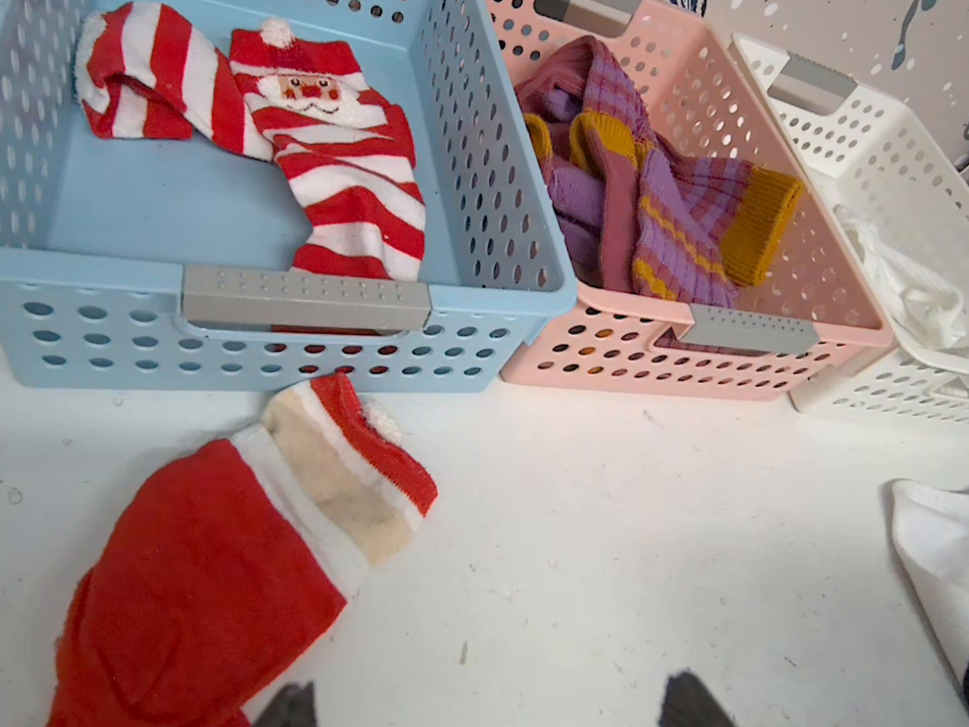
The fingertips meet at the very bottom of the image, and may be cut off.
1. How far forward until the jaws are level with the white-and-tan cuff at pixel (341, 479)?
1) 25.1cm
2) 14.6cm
2
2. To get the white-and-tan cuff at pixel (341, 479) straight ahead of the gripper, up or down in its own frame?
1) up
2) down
2
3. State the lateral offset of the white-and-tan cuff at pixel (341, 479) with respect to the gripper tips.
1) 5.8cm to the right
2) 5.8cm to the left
2
